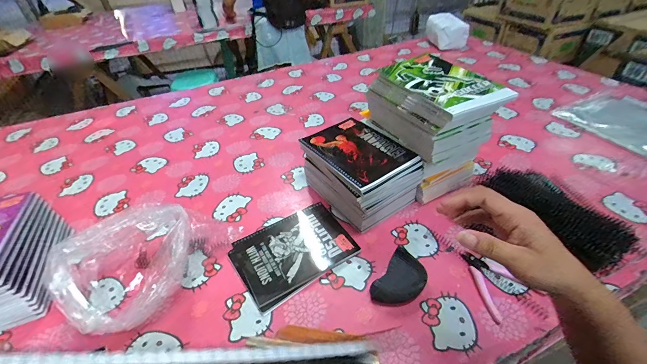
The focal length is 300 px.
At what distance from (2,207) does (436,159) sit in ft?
2.532

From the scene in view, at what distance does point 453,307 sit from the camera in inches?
18.50

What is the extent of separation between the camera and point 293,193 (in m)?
0.686

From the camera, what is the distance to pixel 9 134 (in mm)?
970

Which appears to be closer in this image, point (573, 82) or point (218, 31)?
point (573, 82)

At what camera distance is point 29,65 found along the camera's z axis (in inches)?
66.80

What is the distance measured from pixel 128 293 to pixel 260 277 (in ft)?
0.741

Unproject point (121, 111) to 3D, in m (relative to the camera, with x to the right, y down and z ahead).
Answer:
(-0.701, -0.243, 1.054)

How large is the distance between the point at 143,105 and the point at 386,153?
0.966m

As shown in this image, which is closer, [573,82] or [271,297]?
[271,297]

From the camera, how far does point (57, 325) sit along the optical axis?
1.581 ft

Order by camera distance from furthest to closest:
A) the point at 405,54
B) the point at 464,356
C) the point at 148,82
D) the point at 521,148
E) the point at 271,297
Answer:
the point at 148,82 → the point at 405,54 → the point at 521,148 → the point at 271,297 → the point at 464,356

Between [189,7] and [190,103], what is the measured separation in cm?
173.9

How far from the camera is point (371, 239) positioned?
572 mm

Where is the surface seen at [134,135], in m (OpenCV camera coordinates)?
(-0.575, -0.142, 0.925)

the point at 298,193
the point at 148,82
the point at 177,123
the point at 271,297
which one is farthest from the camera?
the point at 148,82

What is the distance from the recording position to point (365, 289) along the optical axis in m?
0.501

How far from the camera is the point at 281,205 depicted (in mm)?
662

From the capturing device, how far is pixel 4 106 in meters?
1.821

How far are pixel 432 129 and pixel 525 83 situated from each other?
0.816m

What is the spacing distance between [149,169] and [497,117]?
0.964 metres

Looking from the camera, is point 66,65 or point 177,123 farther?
point 66,65

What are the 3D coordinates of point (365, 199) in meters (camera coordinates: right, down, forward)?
(0.072, 0.029, 0.521)
